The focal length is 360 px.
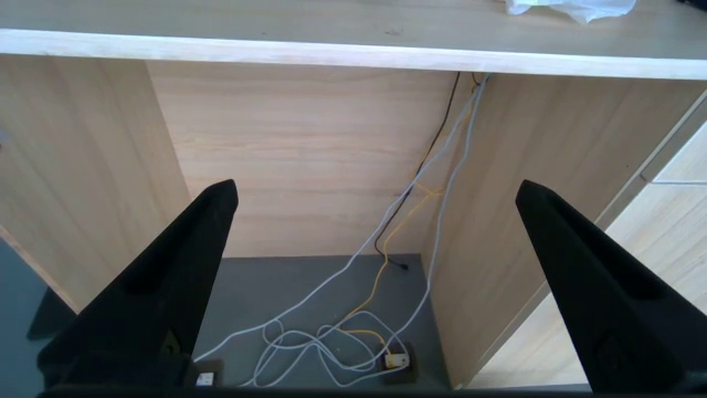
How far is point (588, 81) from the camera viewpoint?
0.537m

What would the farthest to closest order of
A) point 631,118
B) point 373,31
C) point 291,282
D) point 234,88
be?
1. point 291,282
2. point 234,88
3. point 631,118
4. point 373,31

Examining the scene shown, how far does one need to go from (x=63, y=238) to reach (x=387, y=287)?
2.870ft

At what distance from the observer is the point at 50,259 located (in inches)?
20.15

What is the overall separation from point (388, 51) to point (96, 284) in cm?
61.7

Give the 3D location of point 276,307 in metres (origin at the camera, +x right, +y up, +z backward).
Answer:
(-0.247, -0.288, -1.139)

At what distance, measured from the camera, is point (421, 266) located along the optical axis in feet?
4.132

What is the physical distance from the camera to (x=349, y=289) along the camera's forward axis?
1.193 metres

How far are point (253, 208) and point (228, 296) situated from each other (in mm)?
296

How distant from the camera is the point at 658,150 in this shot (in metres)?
0.434

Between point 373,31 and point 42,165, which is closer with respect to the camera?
point 373,31

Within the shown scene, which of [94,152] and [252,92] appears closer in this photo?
[94,152]

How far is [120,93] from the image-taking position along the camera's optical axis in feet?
2.186

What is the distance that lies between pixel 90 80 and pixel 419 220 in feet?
2.921

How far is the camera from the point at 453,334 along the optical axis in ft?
3.356

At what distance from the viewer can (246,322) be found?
110.5 centimetres

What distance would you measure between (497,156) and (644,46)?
17.52 inches

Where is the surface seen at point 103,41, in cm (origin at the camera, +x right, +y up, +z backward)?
(-18.5, 12.6, -26.6)

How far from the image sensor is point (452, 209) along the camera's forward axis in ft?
3.321

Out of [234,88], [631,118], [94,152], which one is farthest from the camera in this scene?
[234,88]

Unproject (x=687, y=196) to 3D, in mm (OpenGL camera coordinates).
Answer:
(407, 24, -465)

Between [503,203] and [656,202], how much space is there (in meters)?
0.300

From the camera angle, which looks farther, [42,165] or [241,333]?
[241,333]
